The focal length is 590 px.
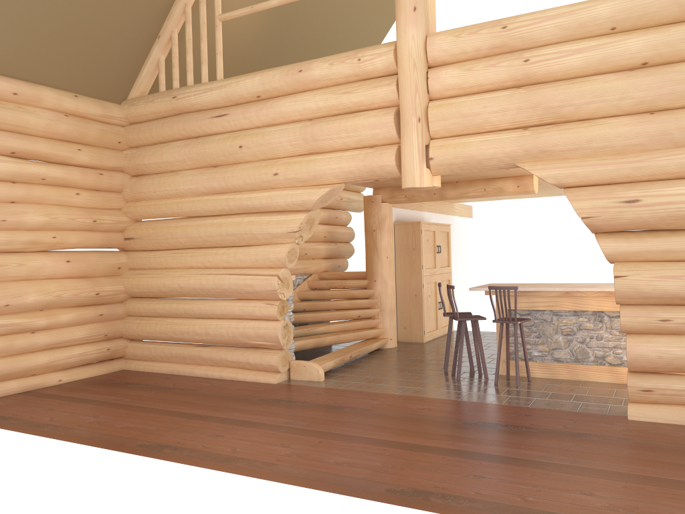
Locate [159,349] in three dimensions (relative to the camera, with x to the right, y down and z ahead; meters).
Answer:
(-2.94, 1.49, 9.52)

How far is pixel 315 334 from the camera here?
10208mm

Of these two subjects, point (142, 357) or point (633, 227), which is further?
point (142, 357)

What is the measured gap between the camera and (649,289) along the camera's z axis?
6086 mm

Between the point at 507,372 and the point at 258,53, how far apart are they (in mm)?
7500

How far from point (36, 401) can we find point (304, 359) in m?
4.21

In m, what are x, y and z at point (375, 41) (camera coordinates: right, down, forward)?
(0.78, -5.08, 14.02)

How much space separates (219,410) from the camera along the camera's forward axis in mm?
6992

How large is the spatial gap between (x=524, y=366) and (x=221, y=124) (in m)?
5.66

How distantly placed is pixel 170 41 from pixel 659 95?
284 inches

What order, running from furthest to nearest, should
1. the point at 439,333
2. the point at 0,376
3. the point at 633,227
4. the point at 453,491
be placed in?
the point at 439,333 → the point at 0,376 → the point at 633,227 → the point at 453,491

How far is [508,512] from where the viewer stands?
405 cm

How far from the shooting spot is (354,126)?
7.73 meters

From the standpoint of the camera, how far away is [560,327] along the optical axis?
820 centimetres

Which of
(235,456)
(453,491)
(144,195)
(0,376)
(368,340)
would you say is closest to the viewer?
(453,491)

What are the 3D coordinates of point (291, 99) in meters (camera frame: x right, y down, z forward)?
(-0.72, -2.20, 8.30)

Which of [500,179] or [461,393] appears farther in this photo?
[500,179]

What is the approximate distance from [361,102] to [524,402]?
14.0 ft

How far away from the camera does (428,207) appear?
13.8 meters

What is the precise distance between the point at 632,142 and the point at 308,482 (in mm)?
4683

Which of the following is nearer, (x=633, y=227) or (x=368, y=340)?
(x=633, y=227)

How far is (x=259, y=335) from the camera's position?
8.48 m

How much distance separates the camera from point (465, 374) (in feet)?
28.3
